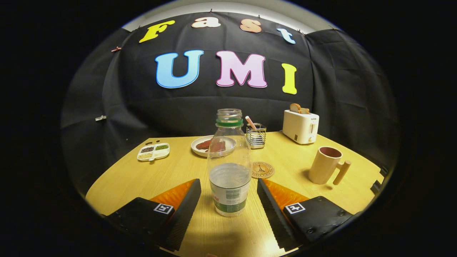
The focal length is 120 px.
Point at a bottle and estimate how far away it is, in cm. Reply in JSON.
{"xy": [229, 165], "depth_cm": 12.8}
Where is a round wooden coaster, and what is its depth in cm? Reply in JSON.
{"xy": [262, 170], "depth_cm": 32.1}
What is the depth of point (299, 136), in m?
0.501
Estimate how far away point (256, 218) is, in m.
0.158
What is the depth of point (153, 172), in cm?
30.0
